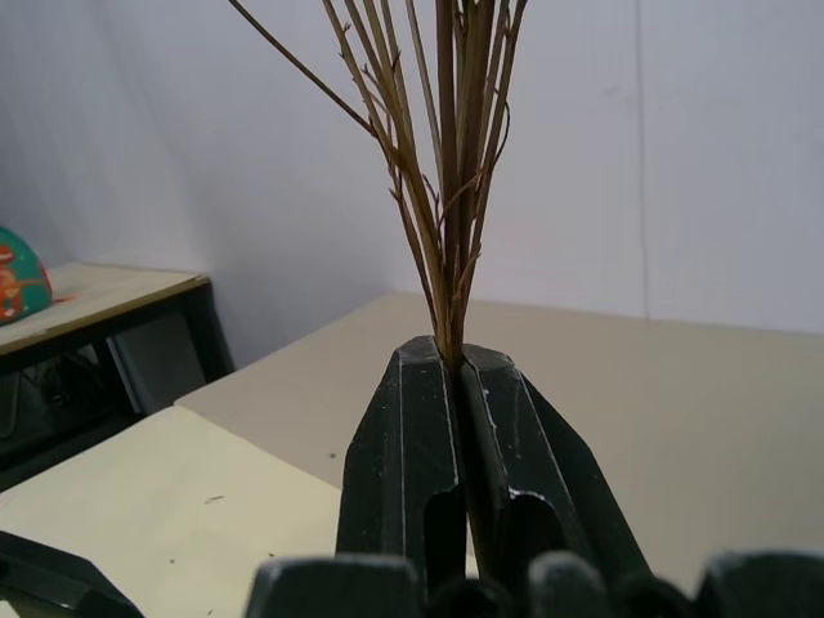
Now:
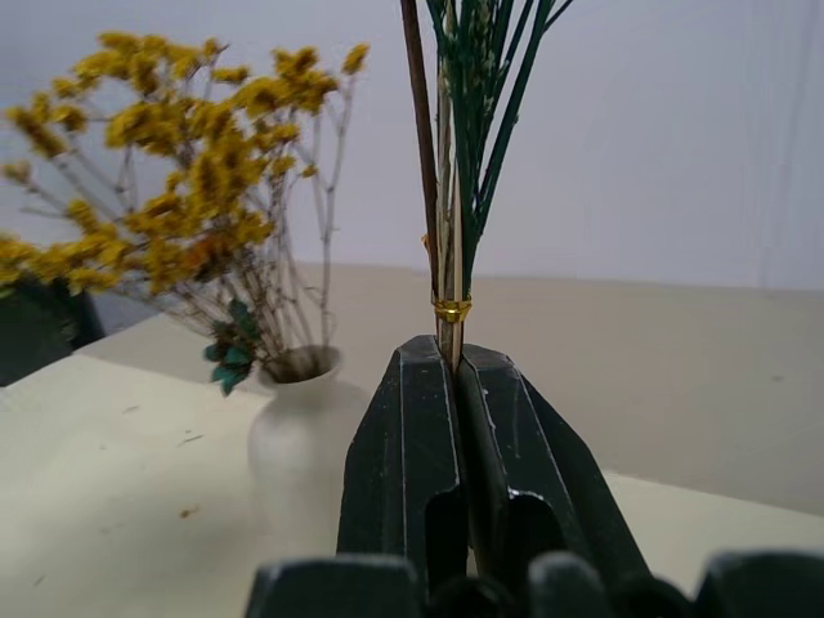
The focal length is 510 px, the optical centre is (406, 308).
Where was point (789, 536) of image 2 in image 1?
out of view
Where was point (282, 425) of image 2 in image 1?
out of view
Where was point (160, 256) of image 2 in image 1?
moved
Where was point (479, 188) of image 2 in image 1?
on the gripper
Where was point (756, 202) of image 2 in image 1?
out of view
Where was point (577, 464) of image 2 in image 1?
on the gripper
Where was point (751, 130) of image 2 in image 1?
out of view
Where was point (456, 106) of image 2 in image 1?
moved
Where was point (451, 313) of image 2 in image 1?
moved
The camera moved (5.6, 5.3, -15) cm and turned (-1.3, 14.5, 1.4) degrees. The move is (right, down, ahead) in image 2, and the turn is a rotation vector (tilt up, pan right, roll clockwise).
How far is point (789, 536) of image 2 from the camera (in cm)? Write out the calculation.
Match in image 1: out of view, so can't triangulate
Estimated depth ≈ 30.2 cm
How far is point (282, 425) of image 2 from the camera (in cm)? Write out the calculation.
Match in image 1: out of view, so can't triangulate
Estimated depth ≈ 26.9 cm
